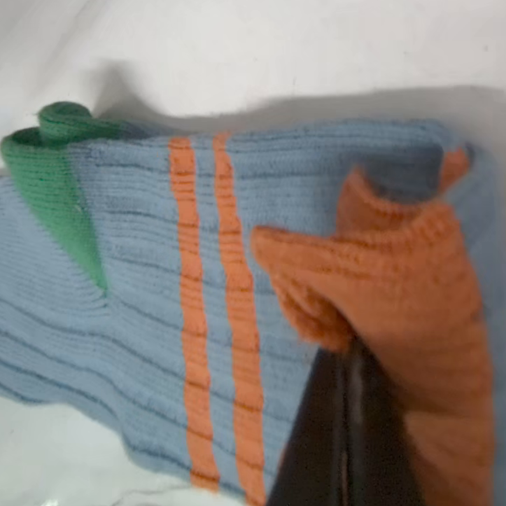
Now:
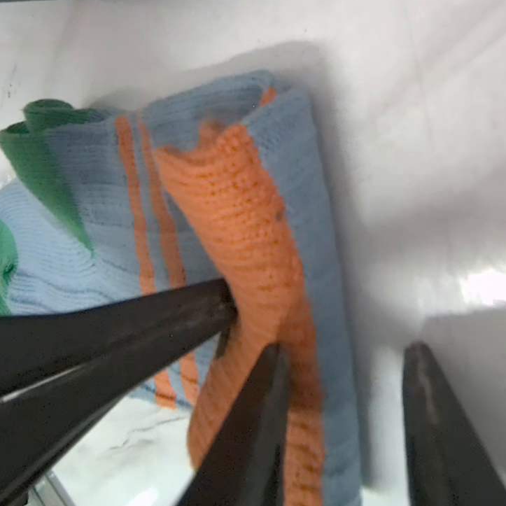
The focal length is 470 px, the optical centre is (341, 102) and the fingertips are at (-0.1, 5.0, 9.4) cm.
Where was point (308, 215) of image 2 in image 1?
[504, 313]
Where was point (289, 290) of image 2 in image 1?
[477, 401]
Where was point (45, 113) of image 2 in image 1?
[68, 123]
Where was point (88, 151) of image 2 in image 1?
[123, 175]
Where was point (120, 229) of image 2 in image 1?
[157, 271]
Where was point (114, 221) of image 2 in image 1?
[148, 260]
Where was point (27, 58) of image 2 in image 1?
[15, 38]
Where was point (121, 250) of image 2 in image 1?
[155, 296]
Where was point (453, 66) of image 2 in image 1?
out of view
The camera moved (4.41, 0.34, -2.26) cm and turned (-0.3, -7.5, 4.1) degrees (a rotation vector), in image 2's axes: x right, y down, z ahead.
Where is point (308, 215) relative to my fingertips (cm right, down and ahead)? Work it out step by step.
Match in image 1: (504, 313)
Lens distortion: small
Without the rotation = (504, 313) rotated by (0.3, 7.5, -4.1) degrees = (592, 307)
Parallax in x = 592 - 308 = 284 px
Pixels from centre = 592 - 341 = 251 px
Depth = (focal length * move right - pixels from centre * move ahead) / parallax = (470 * 4.41 - 251 * (-2.26)) / 284 = (2072.7 - (-567.26)) / 284 = 2639.96 / 284 = 9.3 cm
Right of the camera = (x - centre x) * depth / focal length = (308 - 341) * 9.3 / 470 = -0.7 cm
Down from the camera = (y - centre y) * depth / focal length = (215 - 102) * 9.3 / 470 = 2.2 cm
Offset = (right, down, depth) - fingertips = (-0.7, 2.2, 9.3) - (-0.1, 5.0, 9.4) = (-0.6, -2.8, -0.1) cm
Would closing now pinch that exact spot? no
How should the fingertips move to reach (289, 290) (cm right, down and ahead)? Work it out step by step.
Match in image 1: (477, 401)
Lens distortion: small
Without the rotation = (477, 401) rotated by (0.3, 7.5, -4.1) degrees = (569, 400)
Parallax in x = 569 - 289 = 280 px
Pixels from centre = 569 - 341 = 228 px
Depth = (focal length * move right - pixels from centre * move ahead) / parallax = (470 * 4.41 - 228 * (-2.26)) / 280 = (2072.7 - (-515.28)) / 280 = 2587.98 / 280 = 9.2 cm
Right of the camera ~ -1.0 cm
Down from the camera ~ 3.4 cm
Offset = (right, down, depth) - fingertips = (-1.0, 3.4, 9.2) - (-0.1, 5.0, 9.4) = (-0.9, -1.6, -0.2) cm
Would closing now pinch that exact spot? maybe
